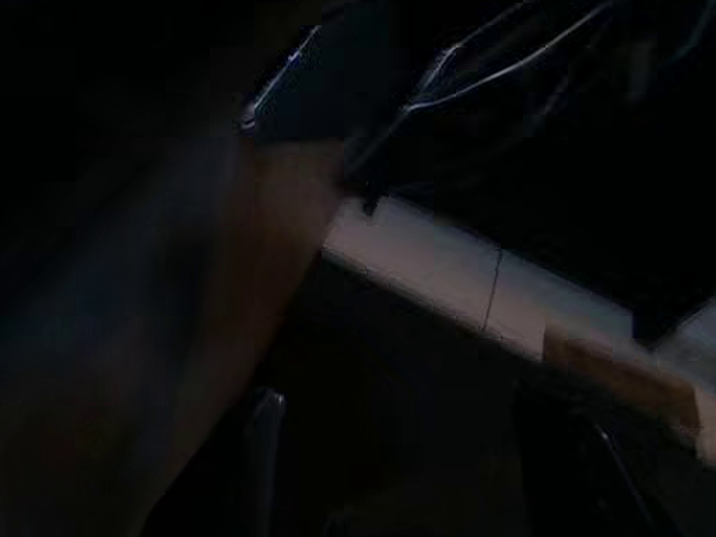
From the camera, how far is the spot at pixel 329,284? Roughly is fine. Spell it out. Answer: Ninety-one centimetres.
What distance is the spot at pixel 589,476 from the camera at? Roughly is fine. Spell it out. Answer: Eight centimetres.
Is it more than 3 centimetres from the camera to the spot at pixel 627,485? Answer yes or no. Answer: Yes.
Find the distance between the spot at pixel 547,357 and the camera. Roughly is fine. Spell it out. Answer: One hundred ten centimetres.
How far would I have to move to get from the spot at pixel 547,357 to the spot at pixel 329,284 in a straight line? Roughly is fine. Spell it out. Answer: Forty-eight centimetres.
